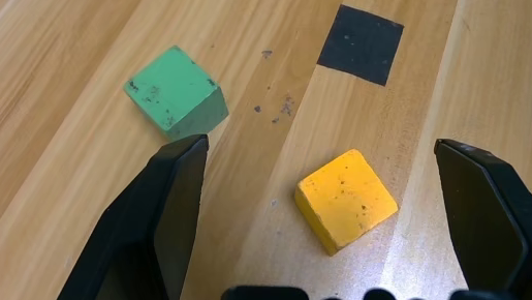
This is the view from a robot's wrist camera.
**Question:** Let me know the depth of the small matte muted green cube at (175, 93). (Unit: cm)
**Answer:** Roughly 22.5 cm from the viewpoint.

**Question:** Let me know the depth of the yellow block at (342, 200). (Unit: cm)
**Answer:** Roughly 20.9 cm from the viewpoint.

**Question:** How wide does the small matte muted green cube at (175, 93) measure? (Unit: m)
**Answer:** About 0.053 m, judging by the image.

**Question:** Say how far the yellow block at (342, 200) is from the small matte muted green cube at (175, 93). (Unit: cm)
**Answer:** approx 10.8 cm

